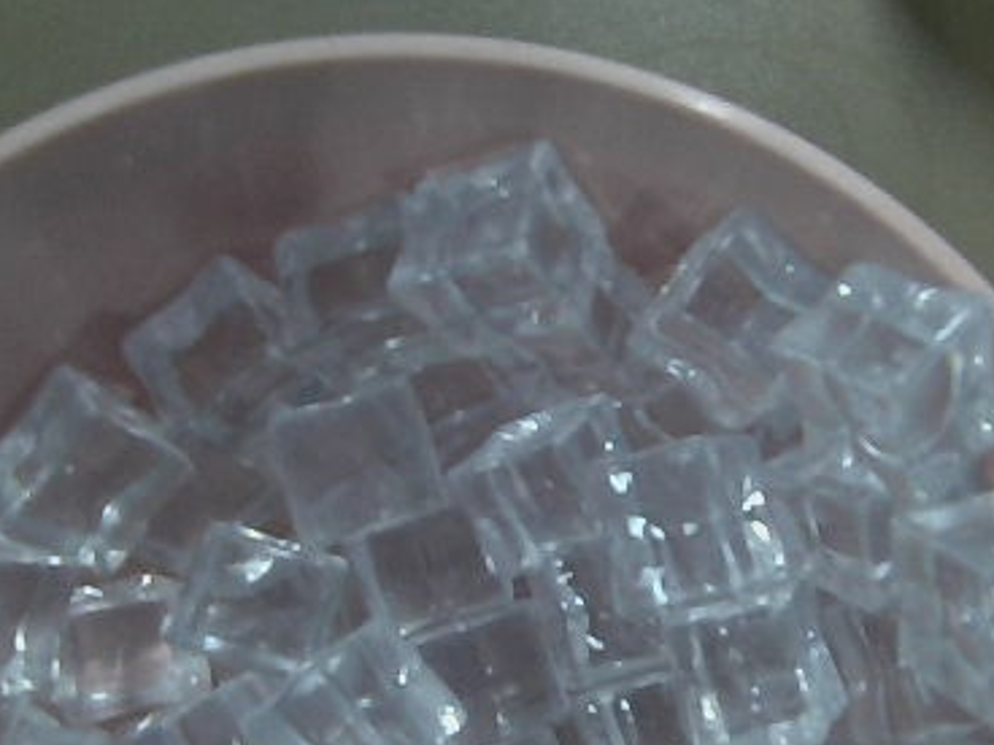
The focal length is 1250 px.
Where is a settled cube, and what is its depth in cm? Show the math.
Pixel: (76, 481)
Edges: (27, 542), (129, 406)
Span in pixels = √((129 − 27)² + (542 − 406)²) = 170 px
True span ≈ 2.7 cm
Distance from the camera = focal length × true span / span in pixels = 1250 × 2.7 / 170 = 19.9 cm
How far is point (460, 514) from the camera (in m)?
0.19
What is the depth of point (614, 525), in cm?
19.0
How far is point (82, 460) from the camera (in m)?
0.20
